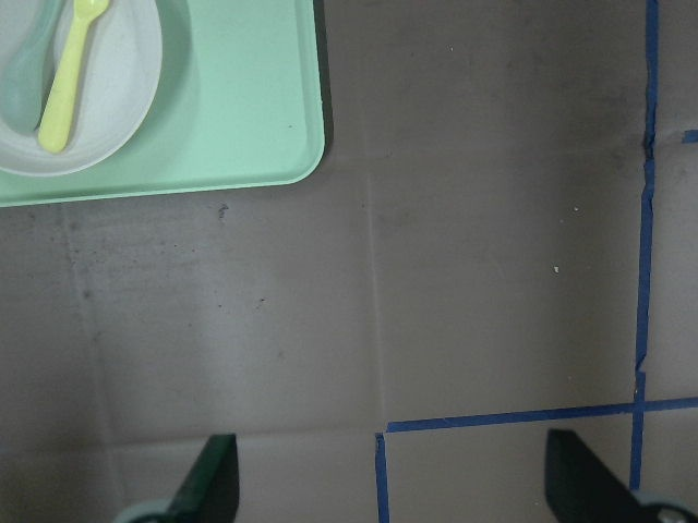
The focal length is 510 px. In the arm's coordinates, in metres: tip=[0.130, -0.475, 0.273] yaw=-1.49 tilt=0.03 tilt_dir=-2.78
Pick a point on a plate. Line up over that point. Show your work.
Plate: at (110, 98)
Spot straight below the gripper: (363, 284)
Gap right in the picture: about -0.198 m
Gap up in the picture: about 0.156 m
Picture right, in the arm's axes = (cos(yaw), sin(yaw)) = (cos(-1.49), sin(-1.49)) = (0.081, -0.997)
Picture up, in the arm's axes = (-sin(yaw), cos(yaw)) = (0.997, 0.081)
Move = gap right * picture right + gap up * picture up = -0.198 * (0.081, -0.997) + 0.156 * (0.997, 0.081) = (0.139, 0.210) m
Target = tip + move = (0.130, -0.475) + (0.139, 0.210) = (0.269, -0.265) m
Distance to move = sqrt(0.139^2 + 0.210^2) = 0.252 m
Lined up before the move (within 0.02 m)? 0.252 >= 0.02, so no
